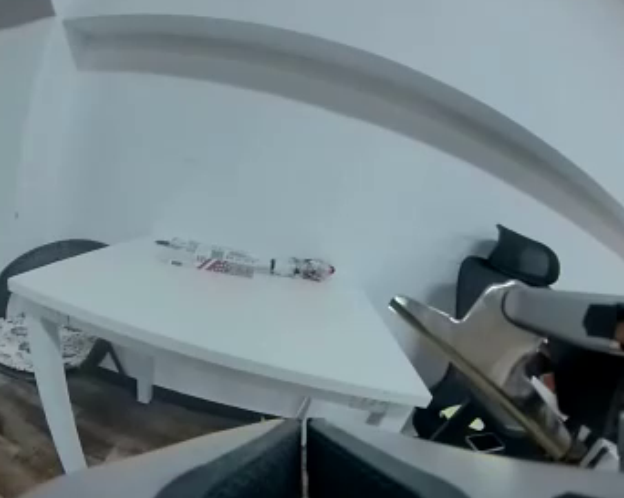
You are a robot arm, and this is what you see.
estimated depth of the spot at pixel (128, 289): 48.3 centimetres
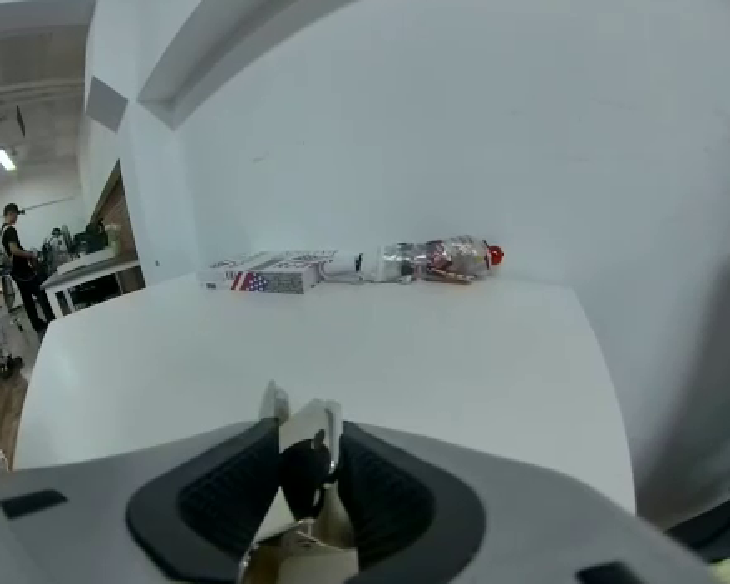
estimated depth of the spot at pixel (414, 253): 41.3 centimetres
